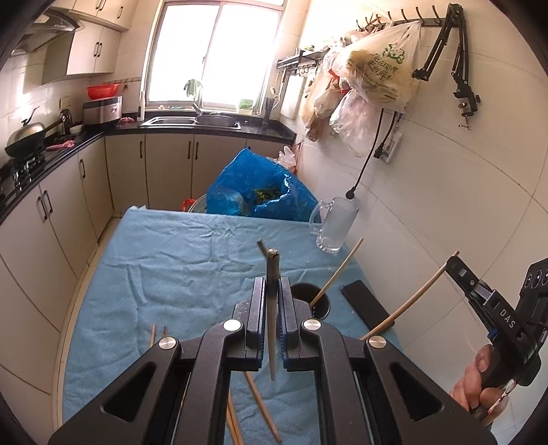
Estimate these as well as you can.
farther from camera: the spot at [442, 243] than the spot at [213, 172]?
No.

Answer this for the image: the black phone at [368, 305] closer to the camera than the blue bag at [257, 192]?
Yes.

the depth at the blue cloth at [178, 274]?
About 42.5cm.

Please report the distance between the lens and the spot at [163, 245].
About 47.8cm.

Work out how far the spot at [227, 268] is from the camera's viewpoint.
About 47.7cm.

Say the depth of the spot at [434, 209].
About 44.4cm.

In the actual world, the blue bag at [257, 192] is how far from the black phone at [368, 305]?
About 65.9cm.

